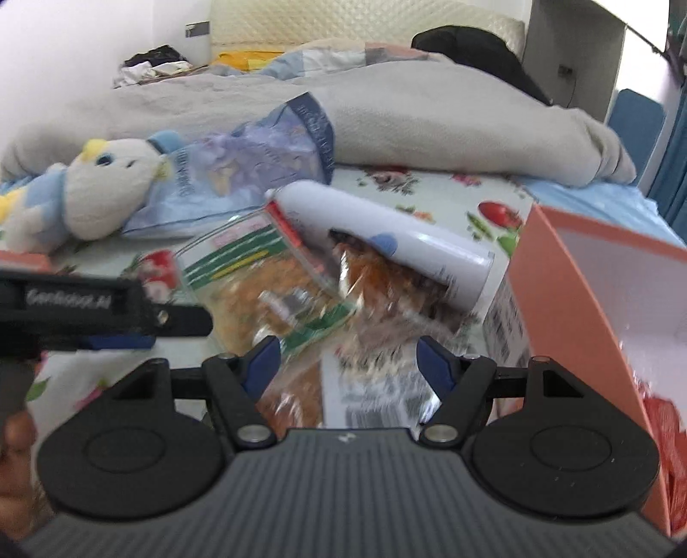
How far back is the surface at (x=278, y=144) relative to the surface at (x=101, y=292), as seen by the camera?
Answer: Approximately 223 millimetres.
The surface at (x=107, y=81) is how far from the camera?
Answer: Approximately 1114 millimetres.
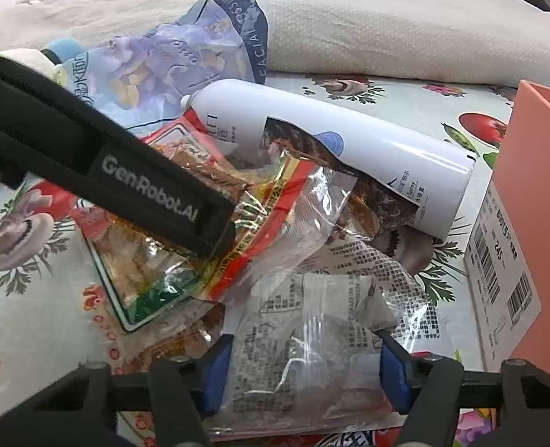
How far back is the surface at (x=416, y=42) relative to the surface at (x=48, y=241), as seen by the camera?
Answer: Approximately 184 millimetres.
The surface at (x=320, y=204) is how far from the camera?
Answer: Approximately 182 millimetres.
